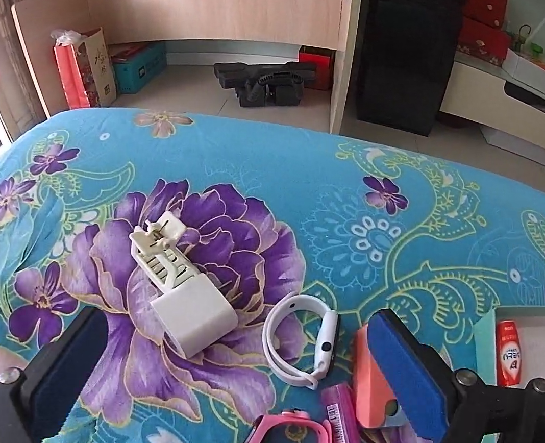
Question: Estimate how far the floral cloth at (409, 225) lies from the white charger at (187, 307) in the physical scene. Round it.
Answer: 20 cm

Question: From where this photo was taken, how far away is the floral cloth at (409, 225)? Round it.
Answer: 26 cm

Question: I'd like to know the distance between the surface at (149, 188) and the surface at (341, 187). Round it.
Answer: 18 cm

